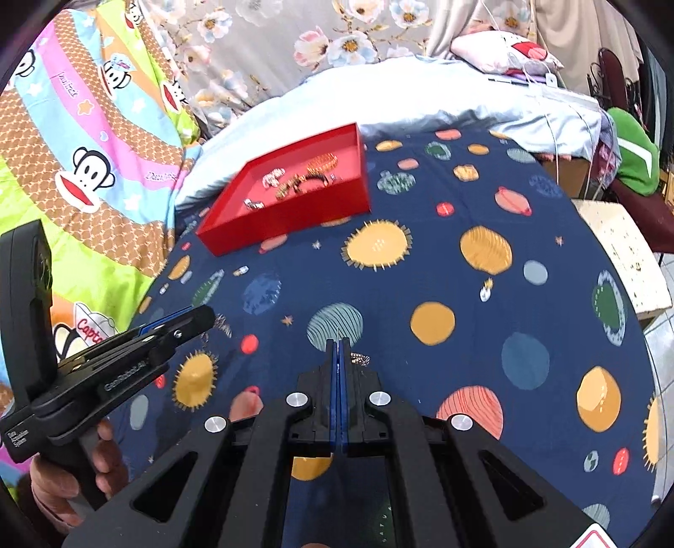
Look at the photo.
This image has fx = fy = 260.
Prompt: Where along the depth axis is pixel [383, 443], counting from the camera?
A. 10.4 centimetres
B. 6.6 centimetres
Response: B

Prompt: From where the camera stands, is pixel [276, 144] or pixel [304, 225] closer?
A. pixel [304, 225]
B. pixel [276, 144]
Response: A

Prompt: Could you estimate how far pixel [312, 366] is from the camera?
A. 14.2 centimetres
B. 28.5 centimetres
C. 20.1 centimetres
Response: C

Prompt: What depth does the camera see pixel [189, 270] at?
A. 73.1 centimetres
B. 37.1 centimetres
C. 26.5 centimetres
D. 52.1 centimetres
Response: B

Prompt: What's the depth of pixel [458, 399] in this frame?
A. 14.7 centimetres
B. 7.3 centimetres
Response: A

